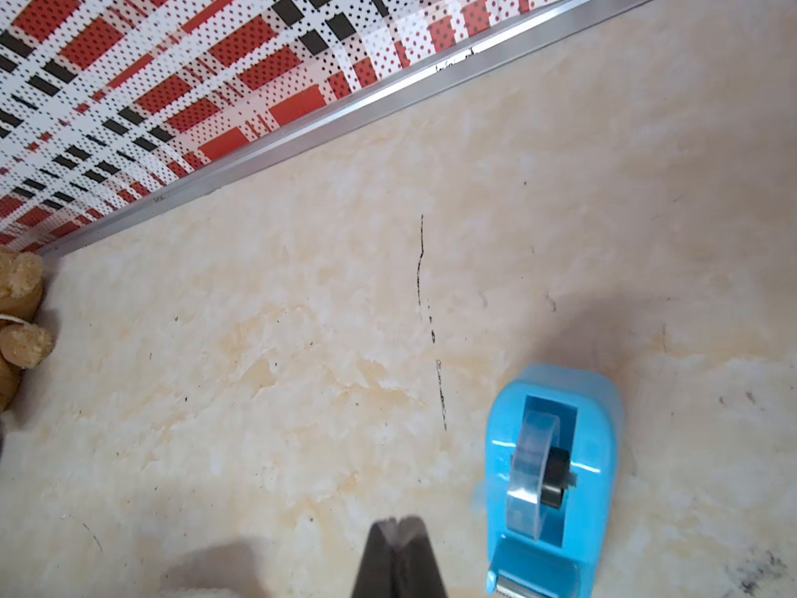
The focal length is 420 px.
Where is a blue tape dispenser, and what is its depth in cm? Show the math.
Location: (554, 431)
Endpoints: (486, 484), (609, 506)
Apparent size = sqrt((609 - 486)**2 + (506 - 484)**2) = 125 px
True size ~ 5.5 cm
Distance from the camera = focal length * true size / apparent size = 420 * 5.5 / 125 = 18.5 cm
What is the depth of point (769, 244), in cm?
20.7
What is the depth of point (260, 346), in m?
0.365
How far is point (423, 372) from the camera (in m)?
0.283
